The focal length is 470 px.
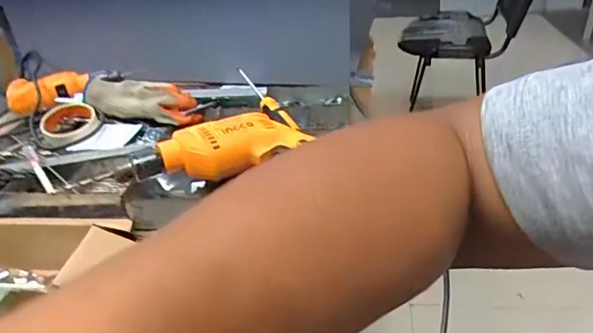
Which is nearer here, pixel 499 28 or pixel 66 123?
pixel 66 123

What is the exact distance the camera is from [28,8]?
46.22 inches

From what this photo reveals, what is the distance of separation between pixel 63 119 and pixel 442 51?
147.3 cm

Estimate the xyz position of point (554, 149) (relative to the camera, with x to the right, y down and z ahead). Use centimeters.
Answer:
(11.5, -0.8, 21.1)

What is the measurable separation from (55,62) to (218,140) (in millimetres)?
1018

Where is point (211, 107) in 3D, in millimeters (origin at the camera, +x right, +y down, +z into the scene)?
(-159, -110, 889)

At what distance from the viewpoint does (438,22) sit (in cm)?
206.1

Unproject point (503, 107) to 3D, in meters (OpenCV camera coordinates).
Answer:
(0.103, -0.030, 0.235)

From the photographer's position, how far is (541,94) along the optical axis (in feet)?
0.753

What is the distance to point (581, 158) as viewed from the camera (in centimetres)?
20.4

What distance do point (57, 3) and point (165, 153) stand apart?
2.558 feet

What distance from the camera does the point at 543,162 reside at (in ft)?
0.696

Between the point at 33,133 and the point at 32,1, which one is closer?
the point at 33,133

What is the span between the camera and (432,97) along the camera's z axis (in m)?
2.138

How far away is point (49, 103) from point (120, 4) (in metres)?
0.303

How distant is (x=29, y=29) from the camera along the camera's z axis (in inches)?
48.95

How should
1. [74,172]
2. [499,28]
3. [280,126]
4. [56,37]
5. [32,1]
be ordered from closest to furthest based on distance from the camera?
[280,126], [74,172], [32,1], [56,37], [499,28]

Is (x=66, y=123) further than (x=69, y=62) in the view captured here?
No

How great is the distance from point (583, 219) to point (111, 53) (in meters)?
1.400

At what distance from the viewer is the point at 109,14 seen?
1167 mm

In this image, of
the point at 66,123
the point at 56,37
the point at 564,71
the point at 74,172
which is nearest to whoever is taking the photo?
the point at 564,71

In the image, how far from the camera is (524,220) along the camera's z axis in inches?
8.77

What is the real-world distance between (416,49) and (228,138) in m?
1.464
